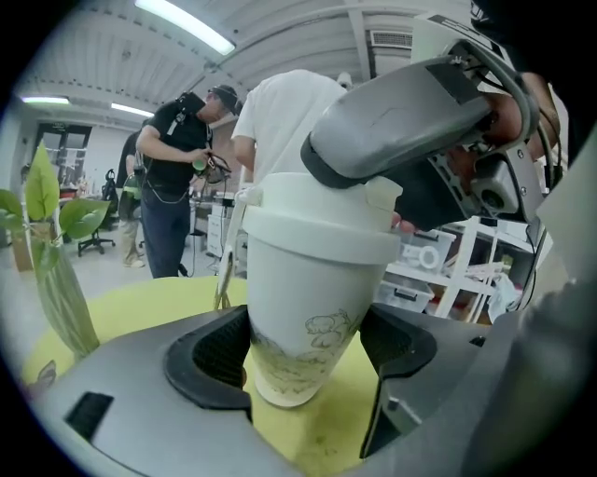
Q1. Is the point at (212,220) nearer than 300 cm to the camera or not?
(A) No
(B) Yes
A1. (B)

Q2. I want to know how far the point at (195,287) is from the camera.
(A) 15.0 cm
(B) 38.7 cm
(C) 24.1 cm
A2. (C)

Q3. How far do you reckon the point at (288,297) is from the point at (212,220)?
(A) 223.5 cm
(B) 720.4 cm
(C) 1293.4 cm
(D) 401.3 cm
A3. (A)

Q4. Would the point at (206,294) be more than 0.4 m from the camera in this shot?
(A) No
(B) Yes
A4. (A)

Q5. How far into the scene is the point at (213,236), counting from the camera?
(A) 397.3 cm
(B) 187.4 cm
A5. (B)

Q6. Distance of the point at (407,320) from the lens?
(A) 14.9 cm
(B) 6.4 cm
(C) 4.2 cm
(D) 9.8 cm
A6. (B)

